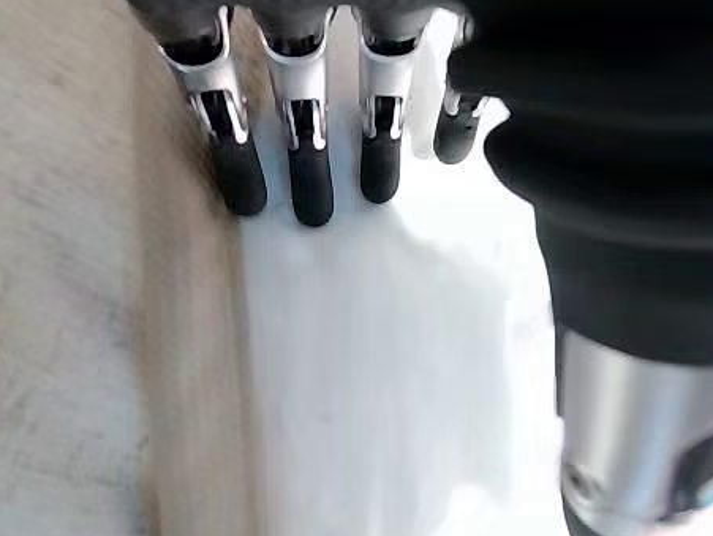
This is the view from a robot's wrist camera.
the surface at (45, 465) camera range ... 5 in.
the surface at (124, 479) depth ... 5 in.
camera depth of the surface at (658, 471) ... 3 in.
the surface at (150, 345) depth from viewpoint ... 5 in.
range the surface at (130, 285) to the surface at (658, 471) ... 5 in.
